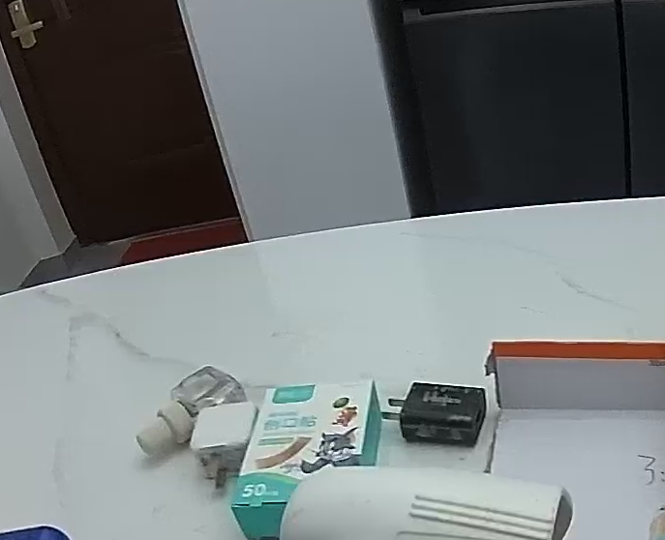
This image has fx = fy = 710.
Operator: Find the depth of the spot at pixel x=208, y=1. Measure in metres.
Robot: approx. 1.308 m
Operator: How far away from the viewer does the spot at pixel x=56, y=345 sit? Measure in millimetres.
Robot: approx. 650 mm
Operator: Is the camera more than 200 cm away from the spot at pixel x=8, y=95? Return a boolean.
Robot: true
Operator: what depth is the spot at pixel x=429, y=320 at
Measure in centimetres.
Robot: approx. 53.1 cm
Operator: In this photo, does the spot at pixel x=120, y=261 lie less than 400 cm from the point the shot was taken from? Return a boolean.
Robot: true
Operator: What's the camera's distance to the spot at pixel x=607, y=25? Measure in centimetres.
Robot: approx. 123.7 cm
